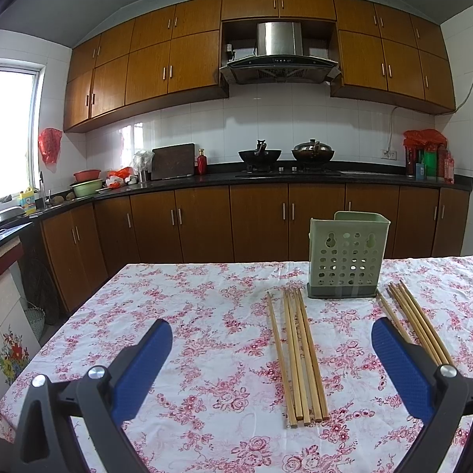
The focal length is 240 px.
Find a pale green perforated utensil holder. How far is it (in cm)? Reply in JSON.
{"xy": [347, 245], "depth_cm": 38.3}
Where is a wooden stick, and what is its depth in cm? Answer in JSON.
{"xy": [273, 320], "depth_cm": 36.4}
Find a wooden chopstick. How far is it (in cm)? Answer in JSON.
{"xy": [301, 323], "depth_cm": 34.9}
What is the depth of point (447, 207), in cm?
152.3
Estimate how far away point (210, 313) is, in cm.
38.0
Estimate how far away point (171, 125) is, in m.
1.836
